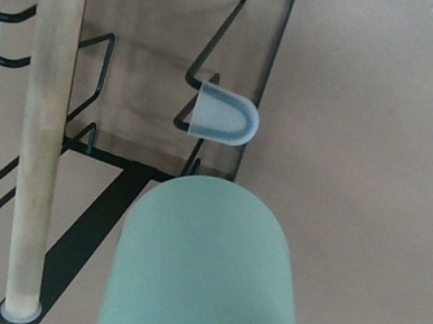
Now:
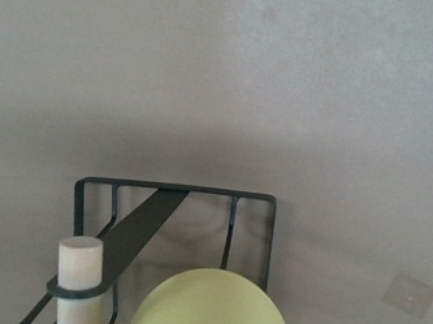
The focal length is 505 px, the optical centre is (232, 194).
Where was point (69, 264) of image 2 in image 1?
moved
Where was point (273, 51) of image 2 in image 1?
out of view
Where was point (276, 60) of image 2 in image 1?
out of view
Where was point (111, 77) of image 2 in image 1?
out of view
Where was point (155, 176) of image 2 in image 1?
out of view
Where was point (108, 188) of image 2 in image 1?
out of view
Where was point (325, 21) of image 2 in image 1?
out of view
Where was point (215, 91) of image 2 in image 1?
out of view
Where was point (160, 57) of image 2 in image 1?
out of view
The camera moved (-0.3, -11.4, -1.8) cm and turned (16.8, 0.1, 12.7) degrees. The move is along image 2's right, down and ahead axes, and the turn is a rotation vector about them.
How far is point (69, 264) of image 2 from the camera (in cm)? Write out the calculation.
In image 1: it moved, so can't triangulate
Depth ~ 15.7 cm
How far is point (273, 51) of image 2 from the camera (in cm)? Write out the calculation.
In image 1: out of view, so can't triangulate
Depth ~ 30.8 cm
